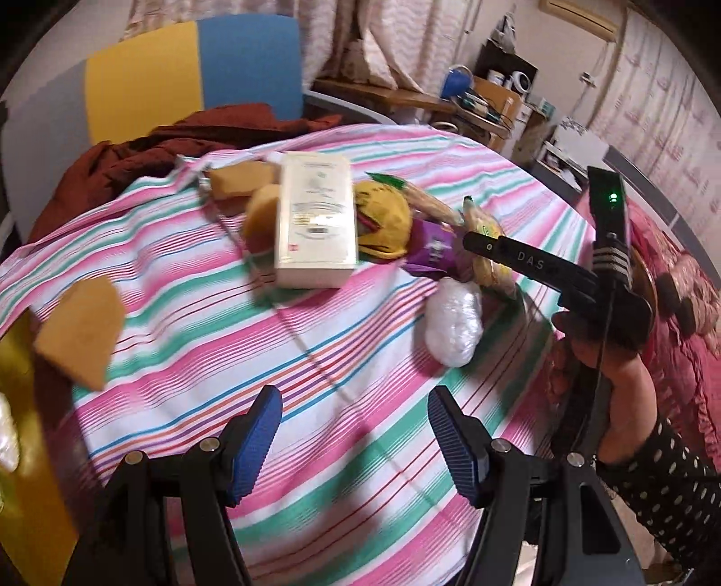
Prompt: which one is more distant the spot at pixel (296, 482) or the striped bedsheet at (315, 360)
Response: striped bedsheet at (315, 360)

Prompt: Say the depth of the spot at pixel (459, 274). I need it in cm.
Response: 24.1

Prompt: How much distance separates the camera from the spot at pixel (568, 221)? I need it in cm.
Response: 44.7

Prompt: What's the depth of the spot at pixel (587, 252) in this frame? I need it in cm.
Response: 38.1

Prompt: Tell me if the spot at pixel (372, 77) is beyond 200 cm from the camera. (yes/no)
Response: No.

